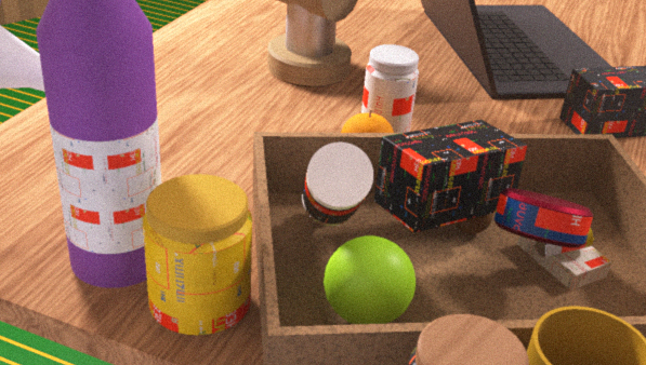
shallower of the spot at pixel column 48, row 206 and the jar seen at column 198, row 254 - The jar seen at column 198, row 254.
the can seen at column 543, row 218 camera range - 679 millimetres.
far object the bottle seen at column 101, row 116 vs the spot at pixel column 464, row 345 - The bottle seen at column 101, row 116.
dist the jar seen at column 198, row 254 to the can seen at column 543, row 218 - 297 millimetres.
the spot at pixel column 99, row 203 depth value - 667 millimetres.
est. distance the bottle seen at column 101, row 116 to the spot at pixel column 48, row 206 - 236 millimetres.
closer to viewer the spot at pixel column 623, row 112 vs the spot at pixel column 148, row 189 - The spot at pixel column 148, row 189.
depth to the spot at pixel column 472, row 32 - 1053 millimetres.
